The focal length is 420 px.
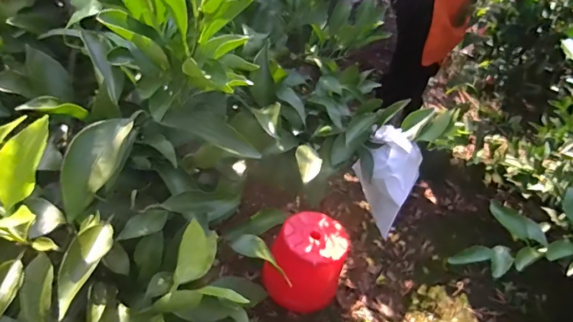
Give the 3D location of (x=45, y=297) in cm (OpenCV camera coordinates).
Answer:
(-17.5, 9.9, 30.2)

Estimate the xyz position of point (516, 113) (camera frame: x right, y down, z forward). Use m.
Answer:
(1.350, -0.282, 2.453)

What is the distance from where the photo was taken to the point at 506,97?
8.146 ft

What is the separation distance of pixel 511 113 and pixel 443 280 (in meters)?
1.331

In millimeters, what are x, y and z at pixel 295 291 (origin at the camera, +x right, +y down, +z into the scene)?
(33, 478, 1523)

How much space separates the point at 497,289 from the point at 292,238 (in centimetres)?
80.4

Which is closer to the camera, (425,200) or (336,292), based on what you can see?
(336,292)

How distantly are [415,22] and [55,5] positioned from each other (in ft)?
5.495

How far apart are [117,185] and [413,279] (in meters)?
1.526

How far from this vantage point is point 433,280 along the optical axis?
1.653 metres

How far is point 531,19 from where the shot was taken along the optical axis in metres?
1.547

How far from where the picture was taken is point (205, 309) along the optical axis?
353mm

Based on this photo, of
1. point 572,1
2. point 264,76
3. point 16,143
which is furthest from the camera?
point 572,1

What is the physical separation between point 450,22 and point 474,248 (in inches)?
54.70

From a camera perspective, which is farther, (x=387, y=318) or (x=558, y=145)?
(x=387, y=318)

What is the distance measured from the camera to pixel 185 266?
0.342 meters

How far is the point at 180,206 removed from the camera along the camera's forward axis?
0.352m

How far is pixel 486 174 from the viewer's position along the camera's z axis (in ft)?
6.913

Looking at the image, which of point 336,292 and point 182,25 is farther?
point 336,292

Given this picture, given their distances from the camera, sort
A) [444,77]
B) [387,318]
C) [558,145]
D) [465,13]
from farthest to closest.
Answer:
1. [444,77]
2. [465,13]
3. [387,318]
4. [558,145]

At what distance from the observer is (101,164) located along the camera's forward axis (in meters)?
0.310

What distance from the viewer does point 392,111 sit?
1.861 ft

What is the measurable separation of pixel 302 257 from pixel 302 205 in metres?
0.452
